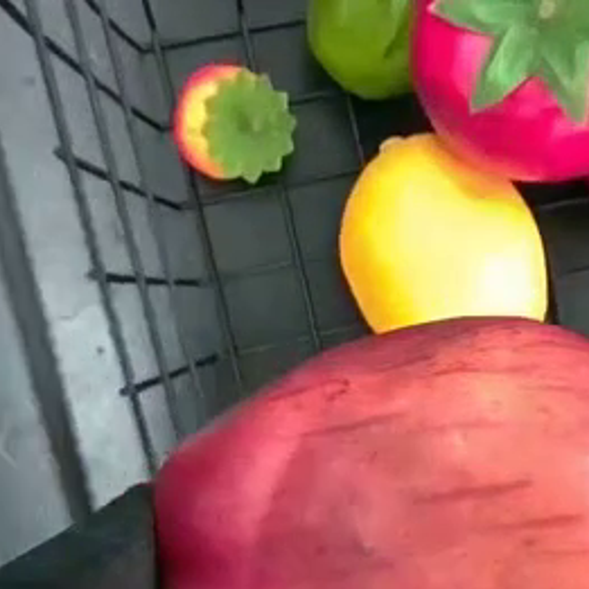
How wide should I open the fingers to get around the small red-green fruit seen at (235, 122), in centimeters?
~3.5 cm
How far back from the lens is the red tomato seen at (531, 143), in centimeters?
~16.8 cm
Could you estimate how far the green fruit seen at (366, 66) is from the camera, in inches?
~8.3 in
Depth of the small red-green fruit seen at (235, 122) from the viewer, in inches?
~8.6 in
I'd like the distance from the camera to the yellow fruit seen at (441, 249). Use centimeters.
~20.3 cm
